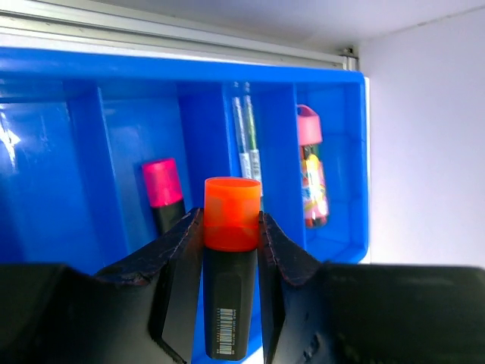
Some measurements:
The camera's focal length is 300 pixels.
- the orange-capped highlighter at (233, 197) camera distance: 13.4 cm
